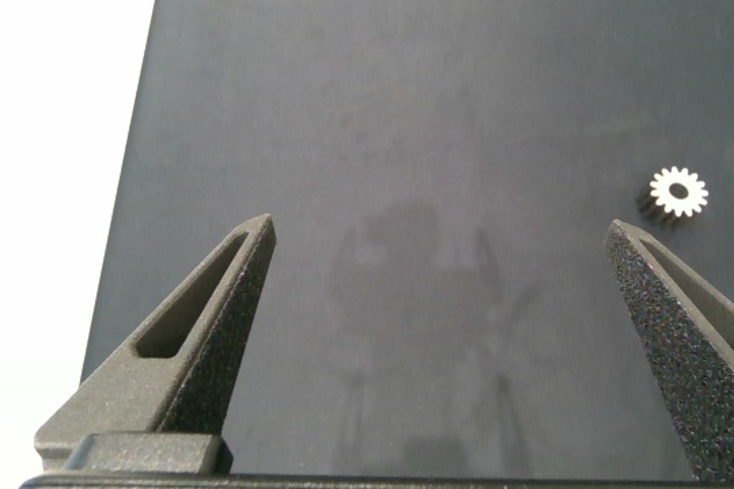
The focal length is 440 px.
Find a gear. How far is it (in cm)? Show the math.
Pixel: (673, 196)
Endpoints: (673, 167), (673, 220)
Span in the image = 220 - 167 = 53 px
Physical span ~ 4.3 cm
Depth = focal length * physical span / span in the image = 440 * 4.3 / 53 = 35.7 cm
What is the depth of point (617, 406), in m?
0.31
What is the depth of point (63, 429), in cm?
6.5
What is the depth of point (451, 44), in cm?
43.4
